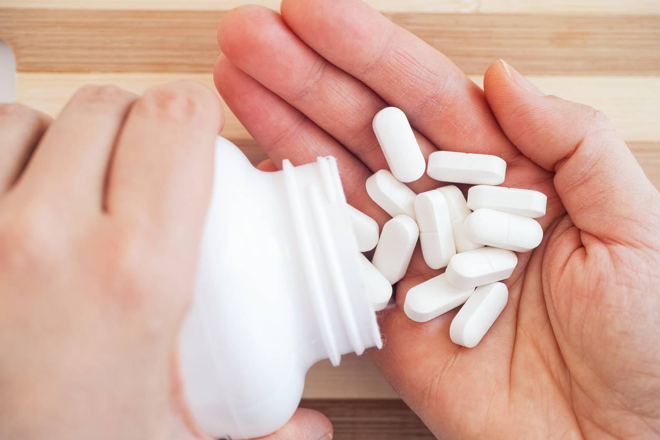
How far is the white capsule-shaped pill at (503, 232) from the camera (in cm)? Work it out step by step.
Edges: (464, 222), (542, 238)
Actual span ≈ 2.1 cm
Apparent span = √((542 − 464)² + (238 − 222)²) = 80 px
Focal length ≈ 1370 px
Distance from the camera = focal length × actual span ÷ apparent span = 1370 × 2.1 ÷ 80 = 36.0 cm
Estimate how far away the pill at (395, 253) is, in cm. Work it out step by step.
Edges: (407, 215), (384, 277)
Actual span ≈ 1.7 cm
Apparent span = √((407 − 384)² + (277 − 215)²) = 66 px
Distance from the camera = focal length × actual span ÷ apparent span = 1370 × 1.7 ÷ 66 = 35.3 cm
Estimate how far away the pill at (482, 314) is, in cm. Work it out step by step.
Edges: (501, 282), (456, 343)
Actual span ≈ 2.0 cm
Apparent span = √((501 − 456)² + (343 − 282)²) = 76 px
Distance from the camera = focal length × actual span ÷ apparent span = 1370 × 2.0 ÷ 76 = 36.1 cm
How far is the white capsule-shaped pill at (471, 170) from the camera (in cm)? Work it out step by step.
Edges: (427, 164), (505, 171)
Actual span ≈ 2.0 cm
Apparent span = √((505 − 427)² + (171 − 164)²) = 78 px
Distance from the camera = focal length × actual span ÷ apparent span = 1370 × 2.0 ÷ 78 = 35.1 cm
